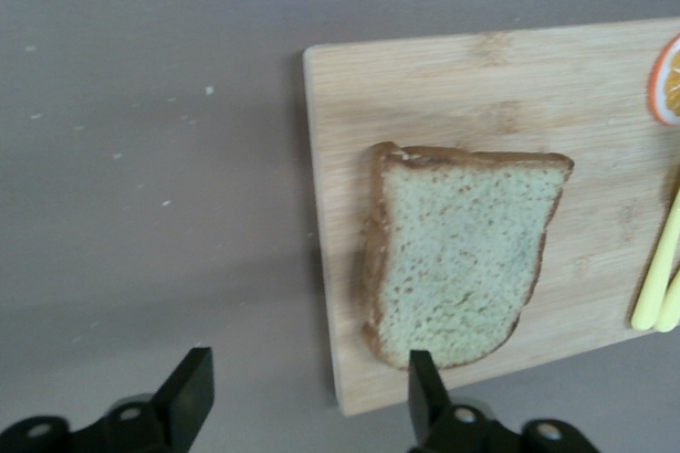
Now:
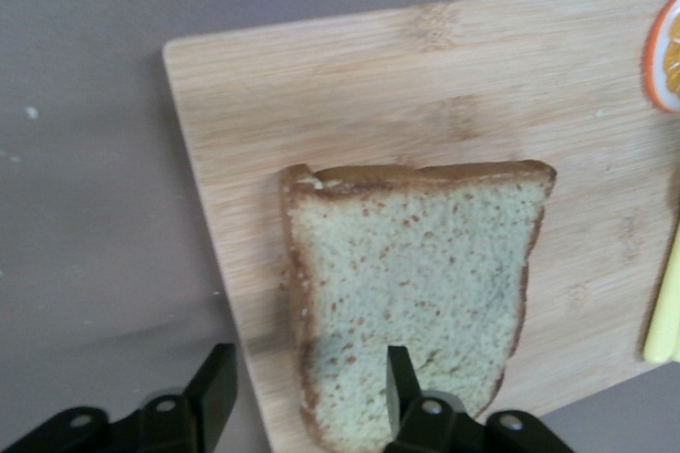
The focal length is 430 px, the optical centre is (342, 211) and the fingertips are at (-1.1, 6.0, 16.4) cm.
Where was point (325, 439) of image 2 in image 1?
[382, 350]
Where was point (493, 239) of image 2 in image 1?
[522, 209]
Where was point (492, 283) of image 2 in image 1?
[518, 243]
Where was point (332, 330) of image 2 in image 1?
[399, 265]
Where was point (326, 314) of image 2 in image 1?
[397, 252]
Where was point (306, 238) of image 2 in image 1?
[391, 194]
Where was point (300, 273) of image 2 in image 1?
[384, 219]
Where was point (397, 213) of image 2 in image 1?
[455, 183]
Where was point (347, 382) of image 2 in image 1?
[404, 308]
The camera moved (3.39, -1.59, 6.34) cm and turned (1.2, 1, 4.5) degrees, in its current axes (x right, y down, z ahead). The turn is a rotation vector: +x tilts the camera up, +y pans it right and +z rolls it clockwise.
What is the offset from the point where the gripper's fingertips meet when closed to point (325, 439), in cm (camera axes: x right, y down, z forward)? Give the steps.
In image 1: (382, 350)
Lens distortion: small
Corrected for the turn = (382, 350) rotated by (-1.2, -1, -4.5) degrees = (386, 356)
Disparity in y = 356 − 439 = -83 px
Pixels from centre = 356 − 211 = 145 px
Depth = (focal length × move down − pixels from centre × move ahead) / disparity = (430 × (-1.59) − 145 × 6.34) / (-83) = (-683.7 − 919.3) / (-83) = -1603 / (-83) = 19.3 cm
Right of the camera = (x − centre x) × depth / focal length = (325 − 342) × 19.3 / 430 = -0.8 cm
Down from the camera = (y − centre y) × depth / focal length = (439 − 211) × 19.3 / 430 = 10.2 cm
From the fingertips = (right, down, depth) − fingertips = (-0.8, 10.2, 19.3) − (-1.1, 6.0, 16.4) = (0.3, 4.2, 2.9) cm
Is that point where the fingertips would close? no
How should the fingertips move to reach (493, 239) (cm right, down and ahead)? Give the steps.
In image 1: (522, 209)
Lens distortion: small
Corrected for the turn = (522, 209) rotated by (-1.2, -1, -4.5) degrees = (513, 204)
Disparity in y = 204 − 239 = -35 px
Pixels from centre = 204 − 211 = -7 px
Depth = (focal length × move down − pixels from centre × move ahead) / disparity = (430 × (-1.59) − (-7) × 6.34) / (-35) = (-683.7 − (-44.38)) / (-35) = -639.32 / (-35) = 18.3 cm
Right of the camera = (x − centre x) × depth / focal length = (493 − 342) × 18.3 / 430 = 6.4 cm
Down from the camera = (y − centre y) × depth / focal length = (239 − 211) × 18.3 / 430 = 1.2 cm
From the fingertips = (right, down, depth) − fingertips = (6.4, 1.2, 18.3) − (-1.1, 6.0, 16.4) = (7.5, -4.8, 1.9) cm
Is that point where the fingertips would close? no
